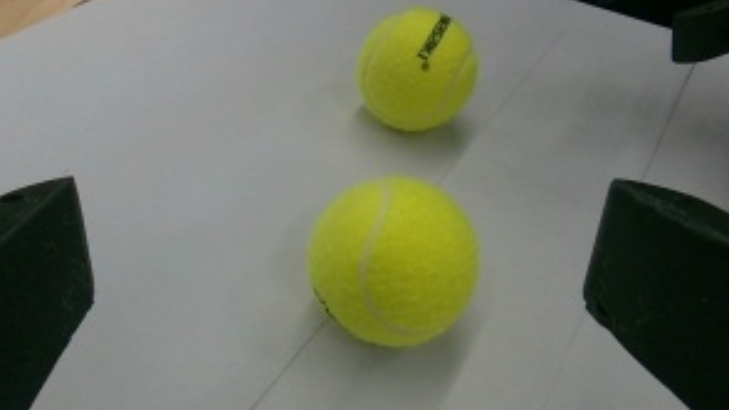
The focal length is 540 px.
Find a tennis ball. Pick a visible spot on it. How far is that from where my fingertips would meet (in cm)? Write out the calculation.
Where the fingertips would meet: pixel (327, 223), depth ≈ 10.8 cm
Tennis ball: pixel (394, 250), depth ≈ 18.3 cm
Forward = object depth - fingertip depth = 18.3 - 10.8 = 7.5 cm
Right of the fingertips ≈ 2.6 cm
Down from the fingertips ≈ 0.6 cm
Distance = √(forward² + right² + down²) = √(7.5² + 2.6² + 0.6²) = 8.0 cm
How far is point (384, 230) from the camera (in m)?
0.185
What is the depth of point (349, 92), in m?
0.345
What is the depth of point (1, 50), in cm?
34.7
